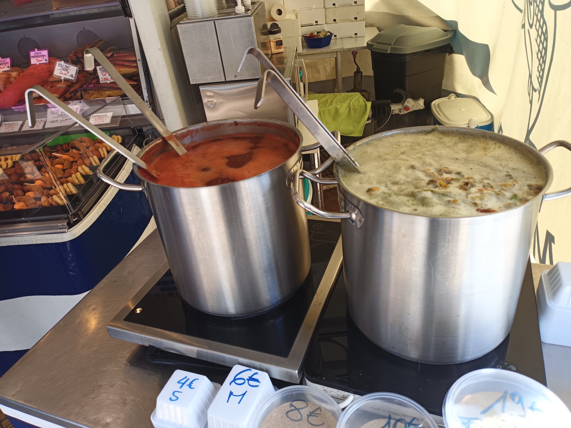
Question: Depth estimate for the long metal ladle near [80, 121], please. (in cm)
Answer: Depth: 101 cm.

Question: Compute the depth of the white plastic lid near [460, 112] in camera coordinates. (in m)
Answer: Maybe 2.65 m.

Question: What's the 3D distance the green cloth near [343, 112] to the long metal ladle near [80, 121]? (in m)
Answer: Straight line: 2.24 m.

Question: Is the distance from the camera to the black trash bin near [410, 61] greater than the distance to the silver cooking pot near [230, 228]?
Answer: Yes.

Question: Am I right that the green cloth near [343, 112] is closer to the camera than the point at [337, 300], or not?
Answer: No.

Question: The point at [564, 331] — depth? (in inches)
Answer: 41 in, roughly.

